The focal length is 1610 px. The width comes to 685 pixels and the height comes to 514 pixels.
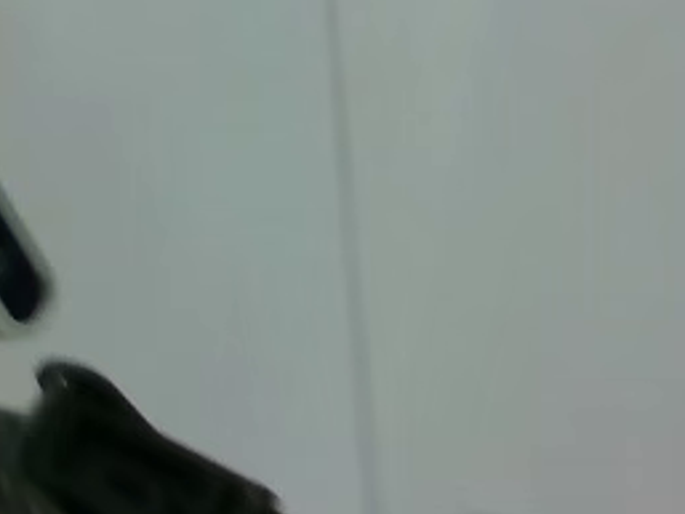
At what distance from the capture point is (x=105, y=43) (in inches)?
33.13

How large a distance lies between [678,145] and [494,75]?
0.09 m

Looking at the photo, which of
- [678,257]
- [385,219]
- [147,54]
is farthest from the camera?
[147,54]

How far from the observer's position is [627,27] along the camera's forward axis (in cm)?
53.6

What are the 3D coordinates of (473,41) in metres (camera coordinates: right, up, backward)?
(0.048, 0.080, -0.598)

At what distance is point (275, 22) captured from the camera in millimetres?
703

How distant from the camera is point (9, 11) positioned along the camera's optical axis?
0.95 metres

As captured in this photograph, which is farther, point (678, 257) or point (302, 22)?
point (302, 22)

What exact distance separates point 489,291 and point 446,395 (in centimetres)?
5.2

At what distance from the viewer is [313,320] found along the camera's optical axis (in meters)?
0.70

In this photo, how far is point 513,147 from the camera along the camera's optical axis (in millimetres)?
587

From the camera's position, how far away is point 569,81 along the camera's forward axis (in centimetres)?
56.0

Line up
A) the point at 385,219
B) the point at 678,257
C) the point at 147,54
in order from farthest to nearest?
the point at 147,54 → the point at 385,219 → the point at 678,257

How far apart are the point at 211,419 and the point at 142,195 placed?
12.4 centimetres

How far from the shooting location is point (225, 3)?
2.419ft

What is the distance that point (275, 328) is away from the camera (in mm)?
730

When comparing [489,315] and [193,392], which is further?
[193,392]

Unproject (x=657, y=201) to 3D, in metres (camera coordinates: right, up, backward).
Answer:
(0.102, 0.018, -0.535)

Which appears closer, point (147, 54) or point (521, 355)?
point (521, 355)

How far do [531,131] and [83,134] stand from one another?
363mm

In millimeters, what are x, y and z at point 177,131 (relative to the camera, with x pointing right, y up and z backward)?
(-81, 62, -788)

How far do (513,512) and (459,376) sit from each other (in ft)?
0.18

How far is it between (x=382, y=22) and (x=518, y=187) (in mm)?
99
